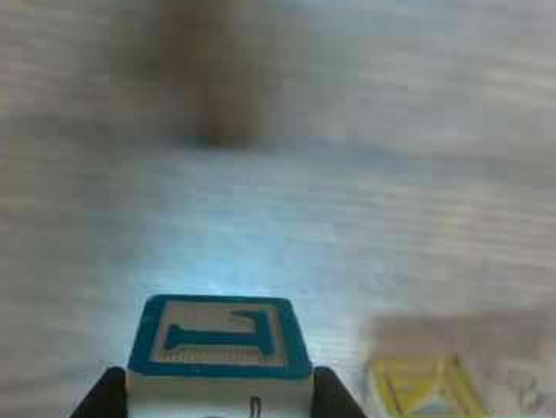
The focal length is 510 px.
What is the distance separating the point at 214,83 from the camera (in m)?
0.144

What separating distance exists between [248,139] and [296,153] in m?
0.015

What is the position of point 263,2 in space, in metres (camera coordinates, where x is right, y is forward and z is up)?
(-0.004, 0.137, 0.055)

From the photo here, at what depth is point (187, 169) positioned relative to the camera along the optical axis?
0.154 metres

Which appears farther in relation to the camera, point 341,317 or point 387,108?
point 341,317

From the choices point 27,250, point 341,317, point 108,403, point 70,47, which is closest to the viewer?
point 108,403

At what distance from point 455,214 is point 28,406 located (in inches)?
6.83

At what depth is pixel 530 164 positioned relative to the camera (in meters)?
0.163

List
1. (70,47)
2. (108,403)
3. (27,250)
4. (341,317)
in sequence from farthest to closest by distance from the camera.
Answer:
(341,317)
(27,250)
(70,47)
(108,403)

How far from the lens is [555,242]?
0.574 feet

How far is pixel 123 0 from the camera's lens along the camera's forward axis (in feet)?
0.436

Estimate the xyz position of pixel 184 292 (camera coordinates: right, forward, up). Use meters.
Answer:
(-0.033, 0.172, -0.029)

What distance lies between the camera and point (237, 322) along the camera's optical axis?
9.7 cm

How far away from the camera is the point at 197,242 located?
0.540 feet

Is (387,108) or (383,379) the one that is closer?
(387,108)

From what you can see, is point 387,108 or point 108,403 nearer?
point 108,403

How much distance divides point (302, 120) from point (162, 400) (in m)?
0.095

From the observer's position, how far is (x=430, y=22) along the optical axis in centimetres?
14.3

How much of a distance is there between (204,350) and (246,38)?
89 millimetres

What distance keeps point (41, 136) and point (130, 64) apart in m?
0.036

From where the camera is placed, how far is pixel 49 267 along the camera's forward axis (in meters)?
0.164

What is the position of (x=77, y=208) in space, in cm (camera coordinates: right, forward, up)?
(-6.5, 15.6, 0.0)
